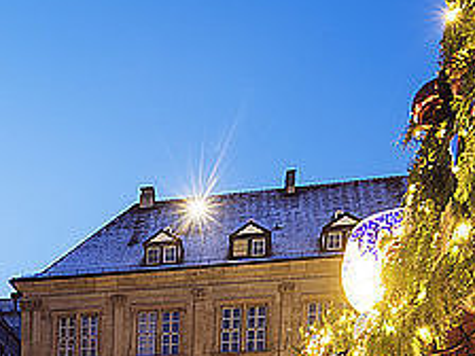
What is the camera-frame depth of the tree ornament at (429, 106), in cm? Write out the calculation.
Edges: (433, 77), (428, 134)
Actual size parallel to the image plane ≈ 24.3 cm
Apparent size = √((433 − 428)² + (134 − 77)²) = 57 px
Focal length ≈ 1060 px
Depth = focal length × actual size / apparent size = 1060 × 24.3 / 57 = 451.9 cm
